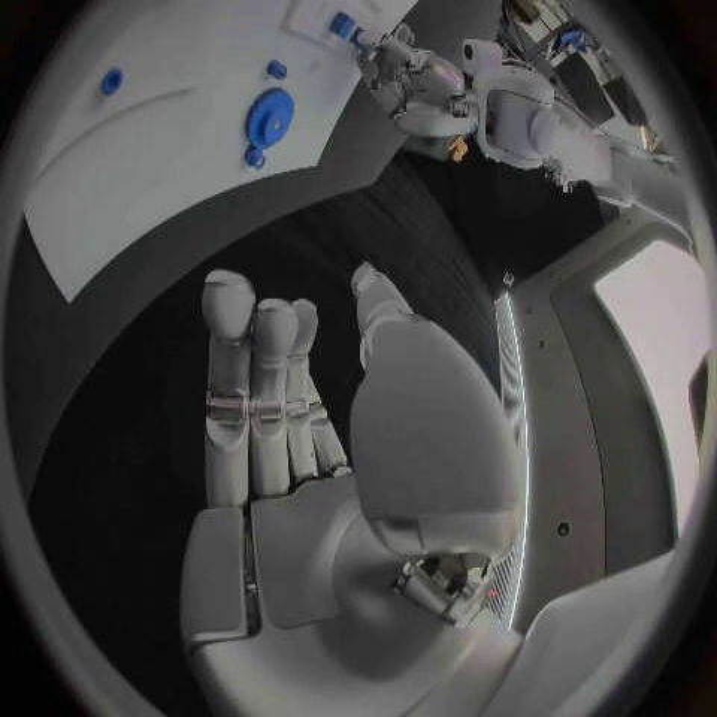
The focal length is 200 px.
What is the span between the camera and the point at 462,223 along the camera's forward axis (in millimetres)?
2168

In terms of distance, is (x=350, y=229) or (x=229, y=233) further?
(x=350, y=229)

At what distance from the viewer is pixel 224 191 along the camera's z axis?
0.189m

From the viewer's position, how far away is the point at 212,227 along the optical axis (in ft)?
0.711

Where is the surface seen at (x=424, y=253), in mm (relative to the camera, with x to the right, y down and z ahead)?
(563, -658, 1435)

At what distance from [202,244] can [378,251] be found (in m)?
0.994

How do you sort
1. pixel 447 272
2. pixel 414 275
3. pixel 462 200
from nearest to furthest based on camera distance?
pixel 414 275
pixel 447 272
pixel 462 200

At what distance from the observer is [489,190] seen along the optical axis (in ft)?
5.839

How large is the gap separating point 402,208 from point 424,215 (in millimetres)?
399

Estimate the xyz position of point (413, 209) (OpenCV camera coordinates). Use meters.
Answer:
(0.526, -1.041, 1.537)

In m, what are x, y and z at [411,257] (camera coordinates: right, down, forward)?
(0.402, -0.553, 1.283)

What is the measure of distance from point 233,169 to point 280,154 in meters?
0.075

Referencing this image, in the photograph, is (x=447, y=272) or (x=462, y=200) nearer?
(x=447, y=272)

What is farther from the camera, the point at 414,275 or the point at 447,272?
the point at 447,272

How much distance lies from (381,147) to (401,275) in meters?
0.747

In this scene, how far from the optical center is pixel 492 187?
1.737 metres

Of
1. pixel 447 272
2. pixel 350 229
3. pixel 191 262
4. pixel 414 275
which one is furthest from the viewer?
pixel 447 272

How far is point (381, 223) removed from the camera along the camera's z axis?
1170mm

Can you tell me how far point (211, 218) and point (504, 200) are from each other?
2897mm

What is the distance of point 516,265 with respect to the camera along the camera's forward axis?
2.096 meters

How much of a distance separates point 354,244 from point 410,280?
422 mm

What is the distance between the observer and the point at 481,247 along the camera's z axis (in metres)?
2.239

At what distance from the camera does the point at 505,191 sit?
1676mm
